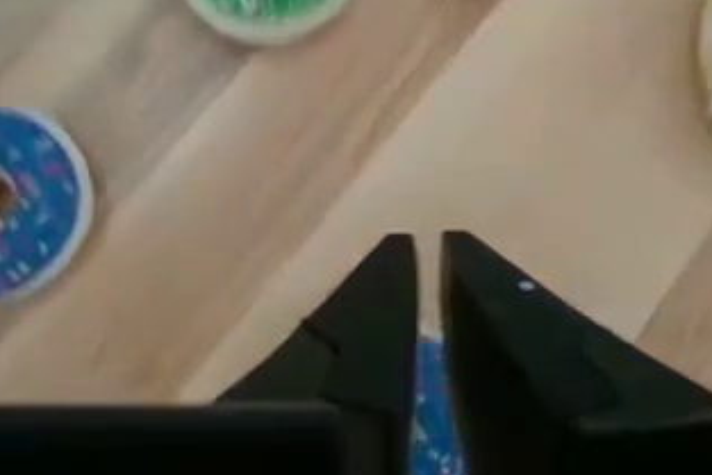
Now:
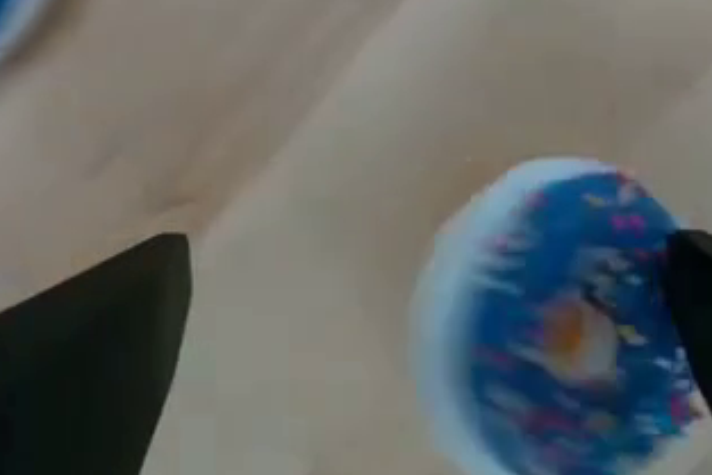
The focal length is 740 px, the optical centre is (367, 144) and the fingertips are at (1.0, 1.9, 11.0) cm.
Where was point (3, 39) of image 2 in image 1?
[49, 272]
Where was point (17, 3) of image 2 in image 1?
[65, 247]
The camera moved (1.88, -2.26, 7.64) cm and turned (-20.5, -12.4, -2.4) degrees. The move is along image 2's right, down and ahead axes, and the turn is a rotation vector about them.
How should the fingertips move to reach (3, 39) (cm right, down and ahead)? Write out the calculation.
Match in image 1: (49, 272)
Lens distortion: small
With the camera's turn undone = (49, 272) rotated by (20.5, 12.4, 2.4) degrees = (226, -6)
Shift in x = 226 - 3 = 223 px
Pixels from centre = 226 - 367 = -141 px
Depth = (focal length * move right - pixels from centre * move ahead) / shift = (740 * 1.88 - (-141) * 7.64) / 223 = (1391.2 - (-1077.24)) / 223 = 2468.44 / 223 = 11.1 cm
Right of the camera = (x - centre x) * depth / focal length = (3 - 367) * 11.1 / 740 = -5.5 cm
Down from the camera = (y - centre y) * depth / focal length = (39 - 144) * 11.1 / 740 = -1.6 cm
Offset = (right, down, depth) - fingertips = (-5.5, -1.6, 11.1) - (1.0, 1.9, 11.0) = (-6.5, -3.5, 0.1) cm
Between the fingers? no
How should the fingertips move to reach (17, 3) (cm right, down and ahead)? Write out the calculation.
Match in image 1: (65, 247)
Lens distortion: small
With the camera's turn undone = (65, 247) rotated by (20.5, 12.4, 2.4) degrees = (239, -29)
Shift in x = 239 - 17 = 222 px
Pixels from centre = 239 - 367 = -128 px
Depth = (focal length * move right - pixels from centre * move ahead) / shift = (740 * 1.88 - (-128) * 7.64) / 222 = (1391.2 - (-977.92)) / 222 = 2369.12 / 222 = 10.7 cm
Right of the camera = (x - centre x) * depth / focal length = (17 - 367) * 10.7 / 740 = -5.1 cm
Down from the camera = (y - centre y) * depth / focal length = (3 - 144) * 10.7 / 740 = -2.0 cm
Offset = (right, down, depth) - fingertips = (-5.1, -2.0, 10.7) - (1.0, 1.9, 11.0) = (-6.1, -3.9, -0.3) cm
Between the fingers? no
